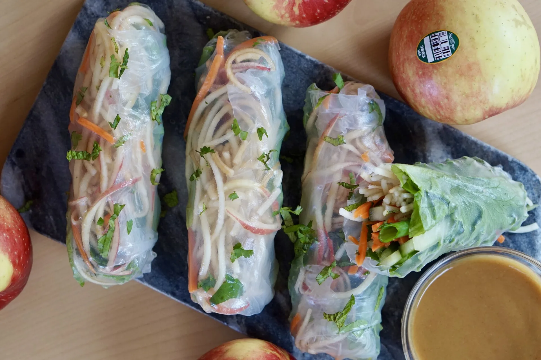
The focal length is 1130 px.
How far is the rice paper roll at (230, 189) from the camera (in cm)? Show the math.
Edges: (242, 32), (222, 313)
Real span ≈ 15.2 cm
Span in pixels = √((242 - 222)² + (313 - 32)²) = 282 px
Depth = focal length · real span / span in pixels = 1130 · 15.2 / 282 = 60.9 cm
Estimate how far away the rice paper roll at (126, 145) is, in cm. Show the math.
Edges: (131, 3), (104, 287)
Real span ≈ 15.3 cm
Span in pixels = √((131 - 104)² + (287 - 3)²) = 285 px
Depth = focal length · real span / span in pixels = 1130 · 15.3 / 285 = 60.7 cm
